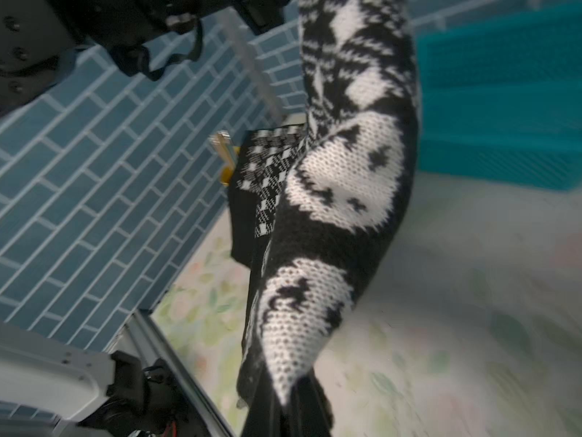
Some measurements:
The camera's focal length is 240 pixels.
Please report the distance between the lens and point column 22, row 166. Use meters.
Point column 22, row 166 sits about 0.433m away.
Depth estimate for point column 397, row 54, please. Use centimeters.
Looks like 12.0cm.
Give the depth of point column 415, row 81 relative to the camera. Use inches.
Depth: 4.8in.
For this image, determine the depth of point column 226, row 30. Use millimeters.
I'd say 627mm.
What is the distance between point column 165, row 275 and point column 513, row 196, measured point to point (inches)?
roughly 30.2in
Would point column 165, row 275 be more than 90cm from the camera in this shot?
No
